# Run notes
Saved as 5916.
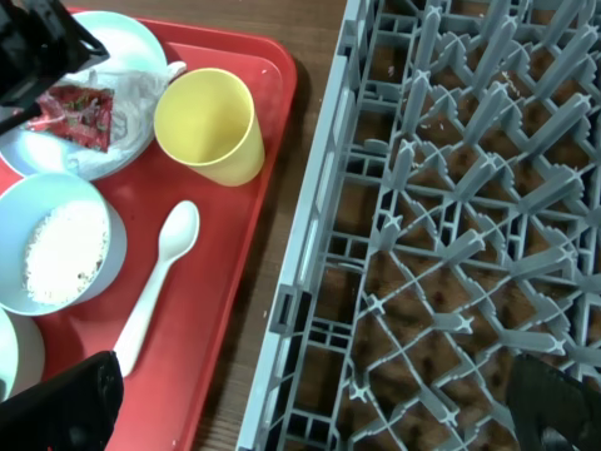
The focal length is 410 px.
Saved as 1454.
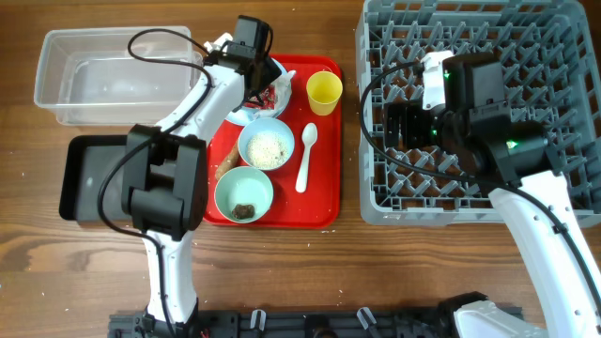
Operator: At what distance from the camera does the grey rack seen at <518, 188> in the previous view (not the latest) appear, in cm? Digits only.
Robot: 33
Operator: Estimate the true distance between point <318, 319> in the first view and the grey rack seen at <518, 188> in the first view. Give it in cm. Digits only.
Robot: 20
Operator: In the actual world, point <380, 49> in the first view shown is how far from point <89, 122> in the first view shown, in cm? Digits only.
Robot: 27
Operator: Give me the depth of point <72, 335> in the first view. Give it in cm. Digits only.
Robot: 36
